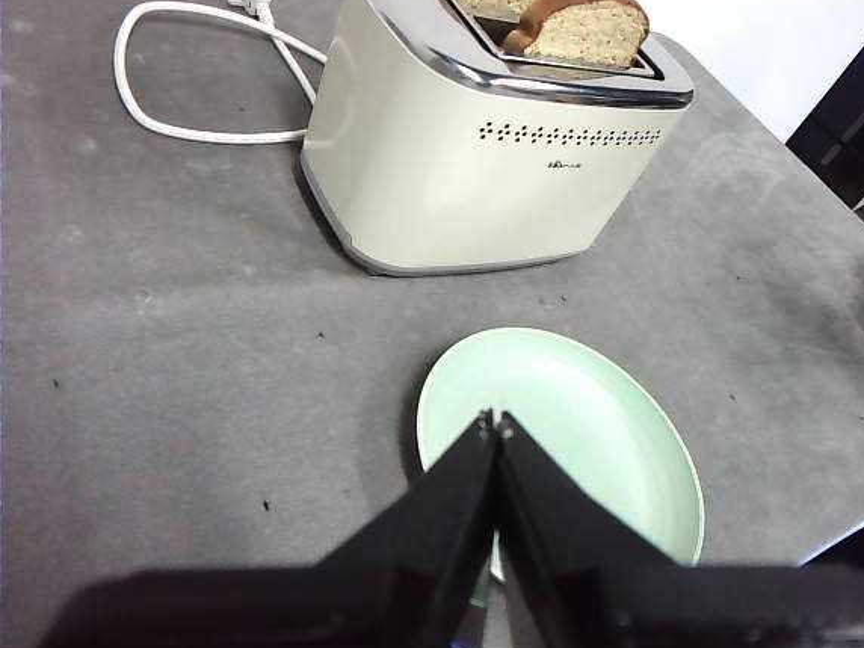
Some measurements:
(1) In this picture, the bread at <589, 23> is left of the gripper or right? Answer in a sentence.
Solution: For alignment with the bread at <589, 23>, the direction of travel is right.
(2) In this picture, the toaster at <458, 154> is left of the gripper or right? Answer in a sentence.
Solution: For alignment with the toaster at <458, 154>, the direction of travel is left.
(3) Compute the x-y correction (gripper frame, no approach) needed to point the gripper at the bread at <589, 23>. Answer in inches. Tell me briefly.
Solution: Shift 2.3 in to the right and 3.2 in up.
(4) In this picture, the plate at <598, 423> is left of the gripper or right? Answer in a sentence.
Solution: For alignment with the plate at <598, 423>, the direction of travel is right.
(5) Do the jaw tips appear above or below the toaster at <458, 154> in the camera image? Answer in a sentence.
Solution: In the camera image, the jaw tips are below the toaster at <458, 154>.
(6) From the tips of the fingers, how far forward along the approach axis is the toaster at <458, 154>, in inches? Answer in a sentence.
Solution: Moving straight along its axis, the tool tip reaches the level of the toaster at <458, 154> after 12.2 in.
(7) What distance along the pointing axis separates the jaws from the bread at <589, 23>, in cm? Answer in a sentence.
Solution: The axial distance from the jaws to the bread at <589, 23> is 34.1 cm.
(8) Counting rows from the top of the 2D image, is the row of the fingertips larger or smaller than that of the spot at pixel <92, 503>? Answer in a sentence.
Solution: The row number is smaller for the fingertips.
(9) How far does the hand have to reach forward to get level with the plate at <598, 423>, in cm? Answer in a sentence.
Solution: Along the tool axis, the plate at <598, 423> sits beyond the tool tip by 30.6 cm.
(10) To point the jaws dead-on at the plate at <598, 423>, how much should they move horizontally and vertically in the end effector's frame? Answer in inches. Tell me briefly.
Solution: It's 2.9 in to the right and 7.2 in down.
